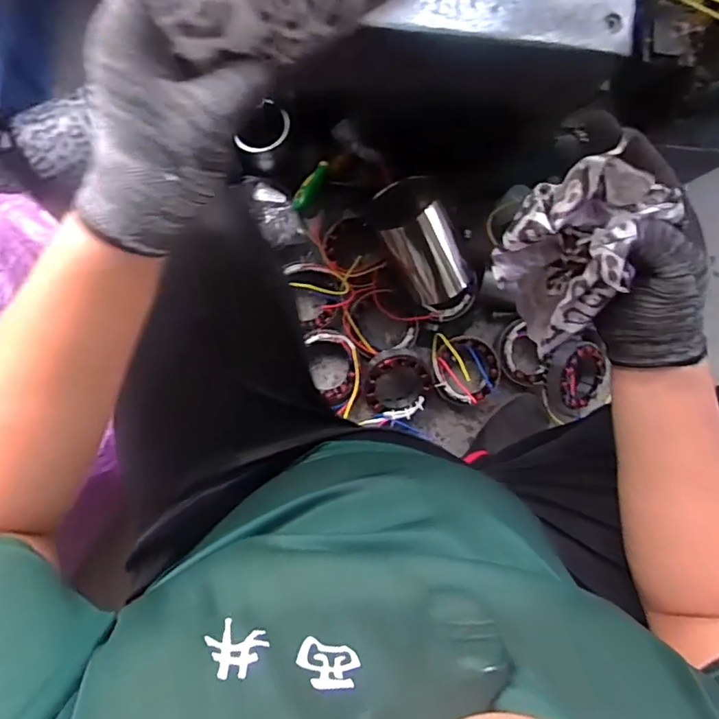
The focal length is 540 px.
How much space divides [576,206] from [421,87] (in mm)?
617

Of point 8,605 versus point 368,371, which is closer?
point 8,605

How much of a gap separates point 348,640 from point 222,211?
1.102ft

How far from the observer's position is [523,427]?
912mm

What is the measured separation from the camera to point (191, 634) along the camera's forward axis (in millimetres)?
252

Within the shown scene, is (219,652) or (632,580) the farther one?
(632,580)

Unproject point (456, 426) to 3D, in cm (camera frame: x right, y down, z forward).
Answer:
(17.1, 11.8, 95.0)

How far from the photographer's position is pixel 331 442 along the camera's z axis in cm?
50.8

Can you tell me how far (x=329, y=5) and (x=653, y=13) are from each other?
526 mm

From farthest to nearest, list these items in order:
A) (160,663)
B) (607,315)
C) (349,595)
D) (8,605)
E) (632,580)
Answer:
(632,580) > (607,315) > (349,595) > (8,605) > (160,663)

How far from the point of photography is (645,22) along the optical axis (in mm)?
624

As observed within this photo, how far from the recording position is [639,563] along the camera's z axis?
1.500ft

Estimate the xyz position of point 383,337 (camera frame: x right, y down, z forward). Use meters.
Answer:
(0.042, -0.038, 0.936)

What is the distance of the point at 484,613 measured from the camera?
1.024 ft

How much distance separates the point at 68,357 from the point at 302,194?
608mm

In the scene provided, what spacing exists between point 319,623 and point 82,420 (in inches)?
7.84

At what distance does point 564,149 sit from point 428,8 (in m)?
0.205

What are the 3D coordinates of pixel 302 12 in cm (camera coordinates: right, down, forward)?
(-2.9, -18.0, 27.9)

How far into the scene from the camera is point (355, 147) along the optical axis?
0.904 m

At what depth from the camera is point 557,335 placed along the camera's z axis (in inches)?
16.54

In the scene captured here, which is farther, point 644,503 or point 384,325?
point 384,325

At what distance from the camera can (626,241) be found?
35.8 centimetres

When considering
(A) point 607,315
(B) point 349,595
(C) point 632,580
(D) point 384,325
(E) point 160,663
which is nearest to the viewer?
(E) point 160,663
